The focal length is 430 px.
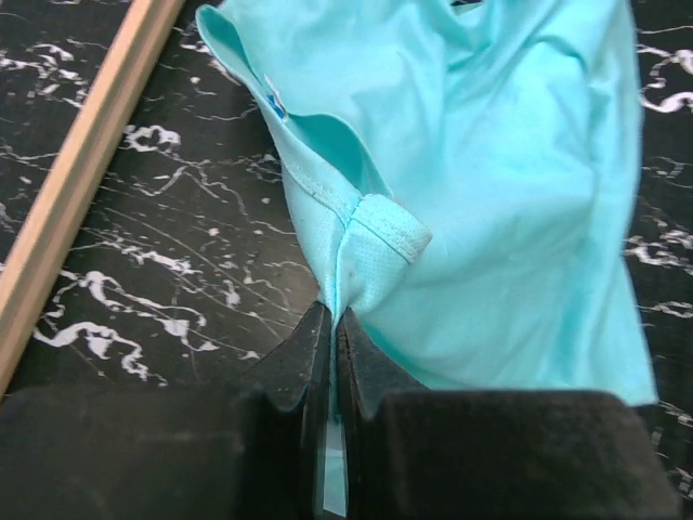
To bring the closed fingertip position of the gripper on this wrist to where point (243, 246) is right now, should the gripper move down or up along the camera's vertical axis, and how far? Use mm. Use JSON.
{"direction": "up", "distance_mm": 32}

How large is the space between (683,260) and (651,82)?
0.156m

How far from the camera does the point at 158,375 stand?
0.324 metres

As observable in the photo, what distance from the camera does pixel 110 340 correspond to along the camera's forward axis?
1.076 feet

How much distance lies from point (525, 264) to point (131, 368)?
0.305 meters

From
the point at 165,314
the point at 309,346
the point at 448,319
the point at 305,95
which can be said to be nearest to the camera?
the point at 309,346

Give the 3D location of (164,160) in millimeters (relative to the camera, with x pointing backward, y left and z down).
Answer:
(-352, 145, -85)

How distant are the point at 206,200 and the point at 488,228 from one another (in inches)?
8.64

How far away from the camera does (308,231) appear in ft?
0.514

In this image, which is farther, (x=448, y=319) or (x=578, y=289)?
(x=578, y=289)

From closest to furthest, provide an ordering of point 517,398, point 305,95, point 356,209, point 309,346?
point 517,398
point 309,346
point 356,209
point 305,95

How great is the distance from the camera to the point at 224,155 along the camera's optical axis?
13.88 inches

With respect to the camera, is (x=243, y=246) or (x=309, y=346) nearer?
(x=309, y=346)

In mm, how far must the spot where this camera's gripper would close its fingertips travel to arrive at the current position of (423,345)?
144

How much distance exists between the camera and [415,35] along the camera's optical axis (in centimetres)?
34.1

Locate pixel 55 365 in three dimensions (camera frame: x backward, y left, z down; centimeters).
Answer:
(-32.5, 21.9, 8.0)

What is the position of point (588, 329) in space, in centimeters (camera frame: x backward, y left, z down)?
(-31.0, -18.4, 4.9)

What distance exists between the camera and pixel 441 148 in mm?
329

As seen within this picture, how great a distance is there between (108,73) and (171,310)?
187 mm

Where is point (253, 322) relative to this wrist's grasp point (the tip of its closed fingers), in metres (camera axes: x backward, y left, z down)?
(-0.181, 0.064, 0.027)

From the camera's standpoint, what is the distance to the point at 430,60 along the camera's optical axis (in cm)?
33.9

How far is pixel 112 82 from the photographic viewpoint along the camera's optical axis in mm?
319

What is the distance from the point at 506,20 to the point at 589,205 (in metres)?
0.164

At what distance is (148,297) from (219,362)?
0.076m

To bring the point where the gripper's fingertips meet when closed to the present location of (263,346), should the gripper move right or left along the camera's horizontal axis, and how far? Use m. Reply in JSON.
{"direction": "left", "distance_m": 0.056}

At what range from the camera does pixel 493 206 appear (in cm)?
29.4
